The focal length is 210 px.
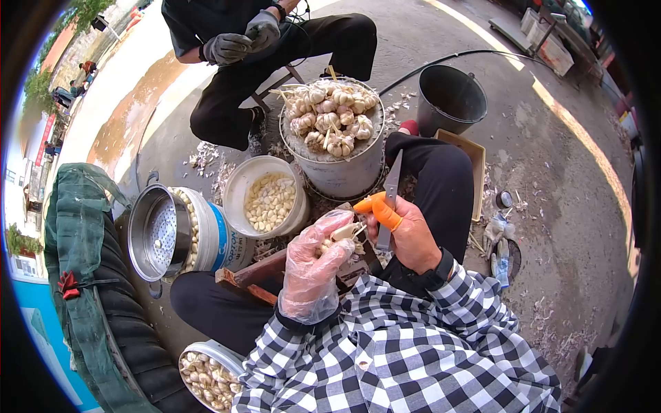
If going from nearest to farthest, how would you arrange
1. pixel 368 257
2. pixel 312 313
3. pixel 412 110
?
pixel 312 313, pixel 368 257, pixel 412 110

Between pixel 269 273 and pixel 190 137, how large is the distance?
3.554 ft

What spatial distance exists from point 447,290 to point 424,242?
0.093 meters

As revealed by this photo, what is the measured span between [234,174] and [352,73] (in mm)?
584

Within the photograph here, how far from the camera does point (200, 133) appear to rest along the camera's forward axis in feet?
1.829

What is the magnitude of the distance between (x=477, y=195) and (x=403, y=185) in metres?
0.299

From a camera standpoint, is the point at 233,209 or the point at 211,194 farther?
the point at 211,194

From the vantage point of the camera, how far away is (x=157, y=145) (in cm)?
108.4

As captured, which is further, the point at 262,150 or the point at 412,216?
the point at 262,150

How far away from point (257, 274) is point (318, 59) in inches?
42.90

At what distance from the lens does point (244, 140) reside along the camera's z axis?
2.560 ft

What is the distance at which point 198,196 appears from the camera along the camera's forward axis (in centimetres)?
55.4

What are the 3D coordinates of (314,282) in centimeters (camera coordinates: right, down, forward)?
(-1.3, 9.6, 23.4)

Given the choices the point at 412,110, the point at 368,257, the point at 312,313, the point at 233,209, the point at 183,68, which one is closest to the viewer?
the point at 312,313

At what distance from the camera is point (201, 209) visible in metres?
0.526

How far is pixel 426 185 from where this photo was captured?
15.95 inches

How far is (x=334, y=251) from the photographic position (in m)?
0.252

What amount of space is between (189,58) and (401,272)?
0.823 metres

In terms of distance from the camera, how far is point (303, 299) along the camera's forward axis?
0.246 m

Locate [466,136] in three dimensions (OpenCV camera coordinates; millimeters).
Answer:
(668, -303, 813)

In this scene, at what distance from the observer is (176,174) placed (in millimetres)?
987

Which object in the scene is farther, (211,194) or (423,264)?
(211,194)

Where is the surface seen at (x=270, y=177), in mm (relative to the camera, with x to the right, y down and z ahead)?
(-199, -80, 754)
